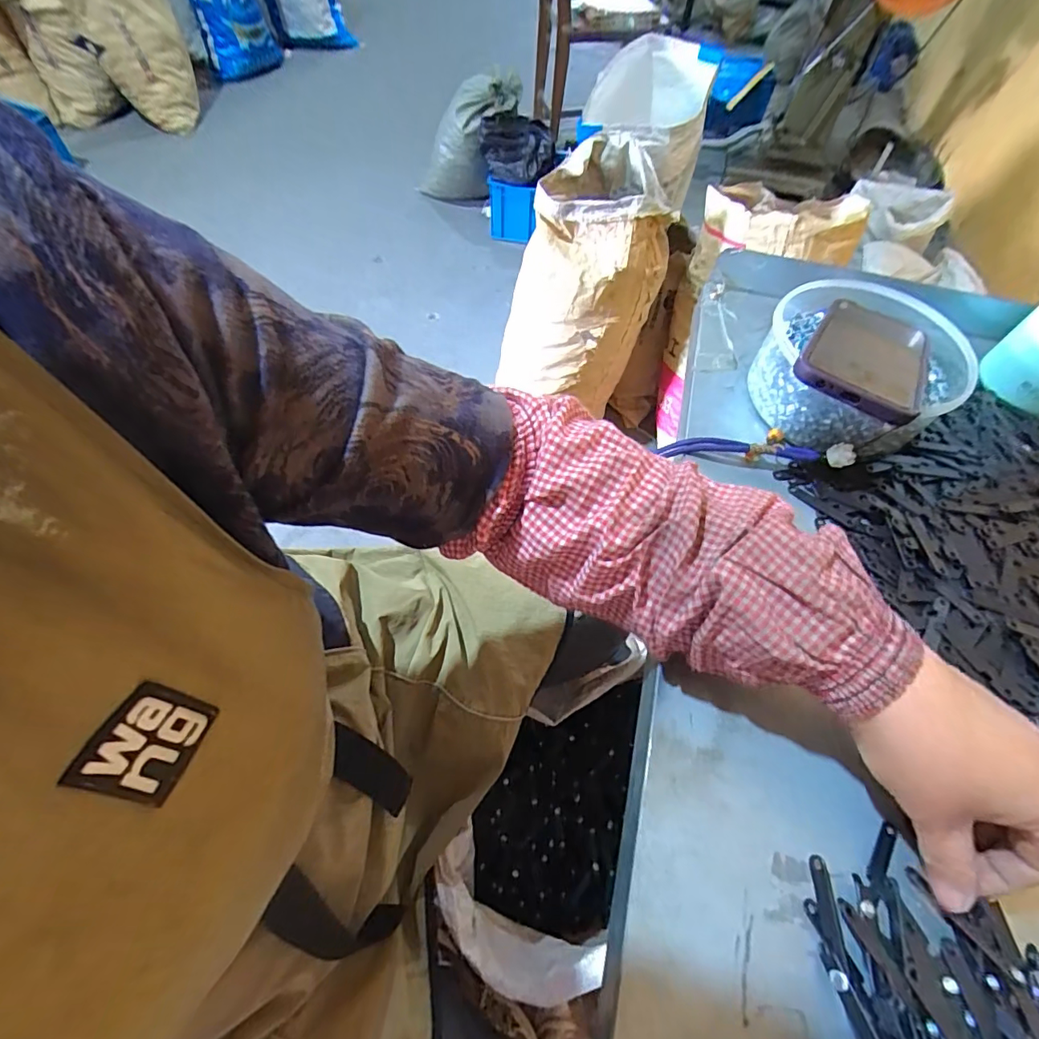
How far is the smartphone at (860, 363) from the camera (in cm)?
38.3
